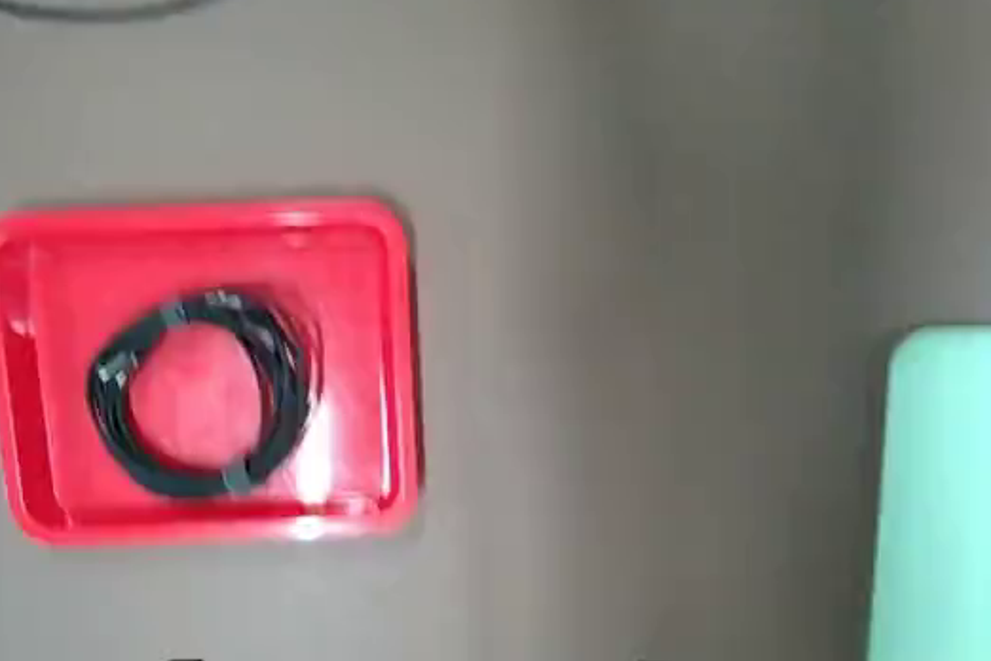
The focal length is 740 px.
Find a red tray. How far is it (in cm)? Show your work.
Pixel: (388, 377)
Edge pixels: (193, 204), (205, 540)
Size in pixels = sqrt((205 - 193)^2 + (540 - 204)^2) = 336 px
Actual size ≈ 27.6 cm
Depth = focal length * actual size / size in pixels = 740 * 27.6 / 336 = 60.8 cm
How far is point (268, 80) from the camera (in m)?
0.589
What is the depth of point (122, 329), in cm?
60.9
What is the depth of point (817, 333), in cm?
62.5
